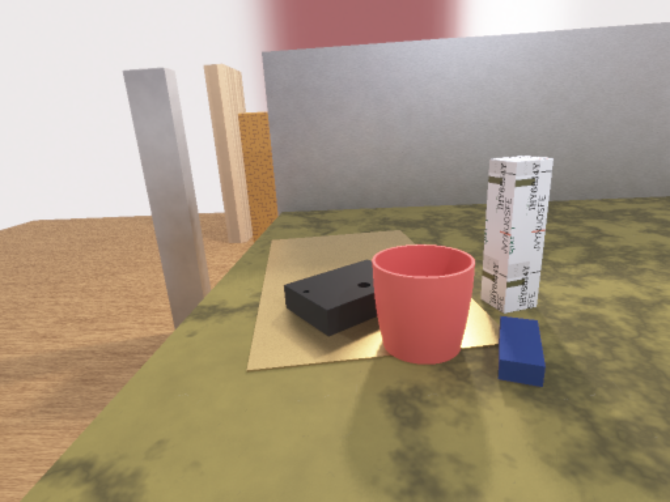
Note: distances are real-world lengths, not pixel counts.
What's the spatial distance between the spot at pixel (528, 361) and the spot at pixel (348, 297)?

approx. 18.7 centimetres

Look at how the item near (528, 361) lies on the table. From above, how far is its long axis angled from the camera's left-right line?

approx. 68 deg

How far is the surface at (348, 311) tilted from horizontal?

approx. 90 deg

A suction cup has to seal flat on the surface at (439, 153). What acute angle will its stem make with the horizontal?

approx. 0 deg

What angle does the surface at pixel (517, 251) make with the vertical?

approx. 0 deg

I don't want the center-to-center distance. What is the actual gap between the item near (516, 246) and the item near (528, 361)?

approx. 5.0 centimetres

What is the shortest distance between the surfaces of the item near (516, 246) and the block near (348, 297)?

approx. 8.0 centimetres

